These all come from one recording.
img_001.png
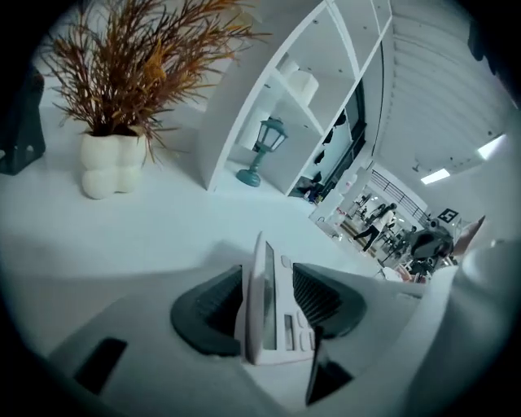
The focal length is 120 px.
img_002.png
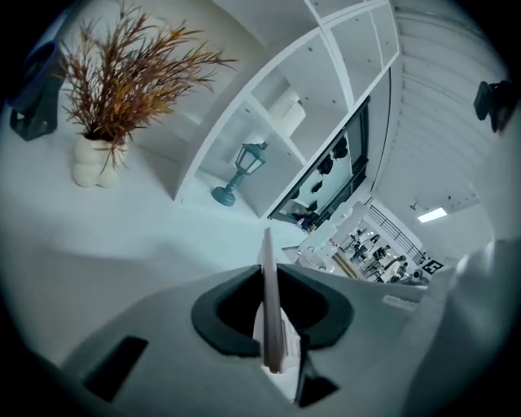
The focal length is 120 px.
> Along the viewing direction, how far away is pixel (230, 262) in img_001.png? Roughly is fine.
Approximately 14 centimetres.
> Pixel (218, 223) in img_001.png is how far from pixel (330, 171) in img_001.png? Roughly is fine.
It's about 307 centimetres.
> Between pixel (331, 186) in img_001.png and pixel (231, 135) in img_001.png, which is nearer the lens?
I'd say pixel (231, 135) in img_001.png.
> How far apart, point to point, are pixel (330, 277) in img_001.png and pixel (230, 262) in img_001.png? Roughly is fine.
roughly 11 centimetres
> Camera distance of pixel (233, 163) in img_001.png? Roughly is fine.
It's 44 centimetres away.
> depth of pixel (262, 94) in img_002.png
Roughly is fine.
It's roughly 42 centimetres from the lens.
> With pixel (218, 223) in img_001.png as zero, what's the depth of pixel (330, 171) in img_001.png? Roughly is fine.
Approximately 245 centimetres.
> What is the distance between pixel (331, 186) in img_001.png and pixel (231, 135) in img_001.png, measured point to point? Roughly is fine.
Looks like 332 centimetres.
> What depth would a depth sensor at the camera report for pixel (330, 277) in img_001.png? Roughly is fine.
I'd say 6 centimetres.
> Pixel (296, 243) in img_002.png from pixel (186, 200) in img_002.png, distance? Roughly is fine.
231 centimetres
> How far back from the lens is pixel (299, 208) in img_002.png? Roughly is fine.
It's 222 centimetres away.
